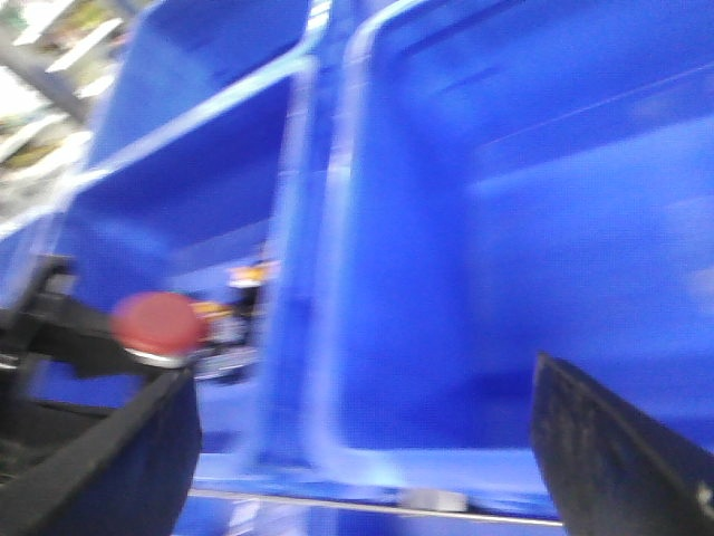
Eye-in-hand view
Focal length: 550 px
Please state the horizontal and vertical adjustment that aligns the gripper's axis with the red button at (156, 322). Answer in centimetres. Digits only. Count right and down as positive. (-9.4, 4.6)
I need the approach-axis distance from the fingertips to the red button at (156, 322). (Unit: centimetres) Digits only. 12.7
